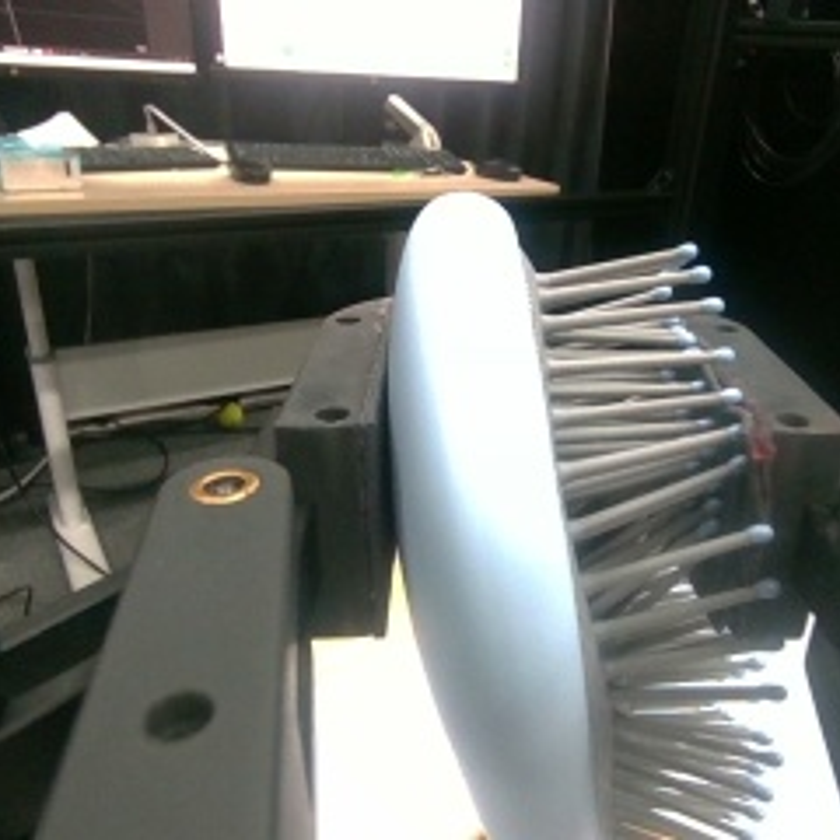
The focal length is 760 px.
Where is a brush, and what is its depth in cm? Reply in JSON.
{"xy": [589, 477], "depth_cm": 9.5}
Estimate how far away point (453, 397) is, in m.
0.084
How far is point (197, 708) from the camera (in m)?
0.055
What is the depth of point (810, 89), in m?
1.307
